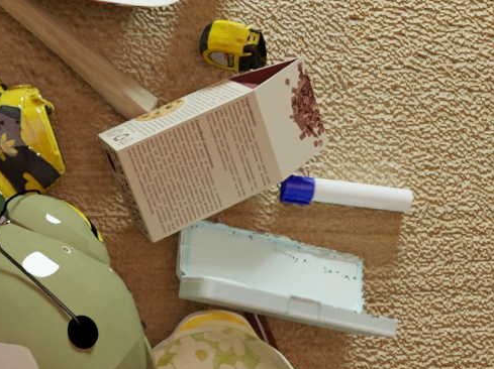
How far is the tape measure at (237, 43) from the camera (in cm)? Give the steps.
Opposite edges: (199, 46), (266, 46)
Actual size across the line of sight ≈ 6.6 cm
Size in the image = 266 − 199 = 67 px
Focal length ≈ 930 px
Depth = focal length × actual size / size in the image = 930 × 6.6 / 67 = 91.6 cm
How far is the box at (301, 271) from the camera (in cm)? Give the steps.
Opposite edges: (176, 274), (396, 320)
Actual size across the line of sight ≈ 20.8 cm
Size in the image = √((396 − 176)² + (320 − 274)²) = 225 px
Depth = focal length × actual size / size in the image = 930 × 20.8 / 225 = 86.0 cm
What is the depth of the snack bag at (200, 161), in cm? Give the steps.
Opposite edges: (122, 190), (317, 103)
Actual size across the line of sight ≈ 20.2 cm
Size in the image = √((317 − 122)² + (190 − 103)²) = 214 px
Depth = focal length × actual size / size in the image = 930 × 20.2 / 214 = 87.8 cm
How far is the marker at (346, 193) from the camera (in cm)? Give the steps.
Opposite edges: (280, 187), (412, 202)
Actual size across the line of sight ≈ 13.5 cm
Size in the image = √((412 − 280)² + (202 − 187)²) = 133 px
Depth = focal length × actual size / size in the image = 930 × 13.5 / 133 = 94.4 cm
